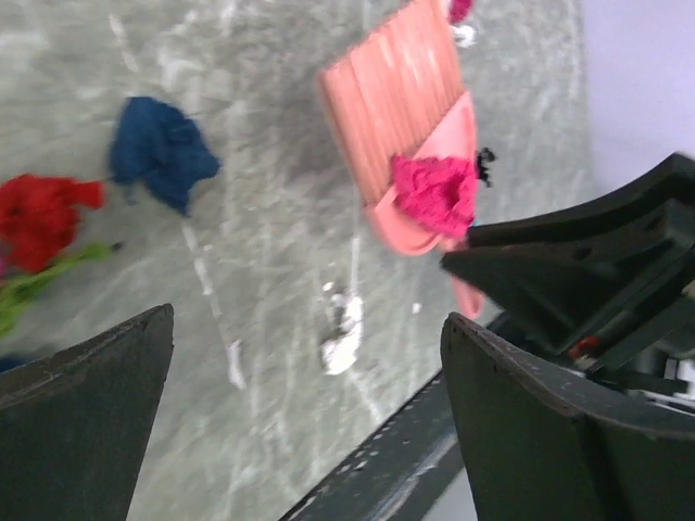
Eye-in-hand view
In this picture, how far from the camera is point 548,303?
Looks like 9.9 inches.
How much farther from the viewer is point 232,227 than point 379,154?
2.1 inches farther.
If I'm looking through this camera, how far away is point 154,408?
Its depth is about 5.2 inches.
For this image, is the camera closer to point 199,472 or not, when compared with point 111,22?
No
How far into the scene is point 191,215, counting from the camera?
9.9 inches or so.
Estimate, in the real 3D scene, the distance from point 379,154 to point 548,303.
4.8 inches or so.
